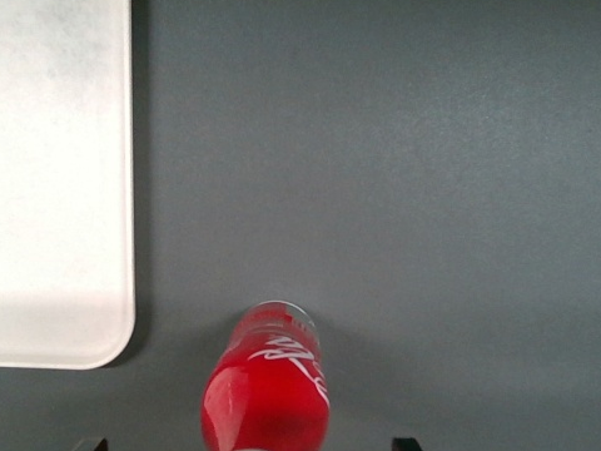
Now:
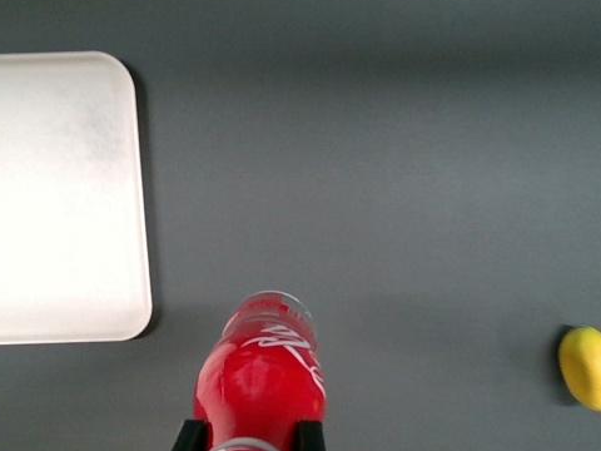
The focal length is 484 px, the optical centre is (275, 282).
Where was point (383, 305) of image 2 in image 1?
[507, 338]
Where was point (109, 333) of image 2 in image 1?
[69, 357]
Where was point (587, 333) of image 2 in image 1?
out of view
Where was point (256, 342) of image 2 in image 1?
moved
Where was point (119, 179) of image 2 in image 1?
[97, 110]
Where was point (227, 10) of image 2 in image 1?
out of view
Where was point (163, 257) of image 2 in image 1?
[159, 239]
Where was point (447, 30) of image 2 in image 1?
out of view
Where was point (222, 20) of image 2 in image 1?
out of view
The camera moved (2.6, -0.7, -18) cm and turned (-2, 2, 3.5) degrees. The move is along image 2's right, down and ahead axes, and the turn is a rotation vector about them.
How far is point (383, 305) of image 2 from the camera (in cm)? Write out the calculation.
In image 1: (507, 338)
Lens distortion: small
Without the rotation = (507, 338) rotated by (2, -2, -3.5) degrees = (488, 307)
Parallax in x = 488 - 383 = 105 px
Pixels from centre = 488 - 275 = 213 px
Depth = (focal length * move right - pixels from centre * move ahead) / parallax = (484 * 2.6 - 213 * (-18)) / 105 = (1258.4 - (-3834)) / 105 = 5092.4 / 105 = 48.5 cm
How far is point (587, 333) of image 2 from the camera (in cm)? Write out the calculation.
In image 1: out of view, so can't triangulate
Depth by eye ≈ 46.5 cm
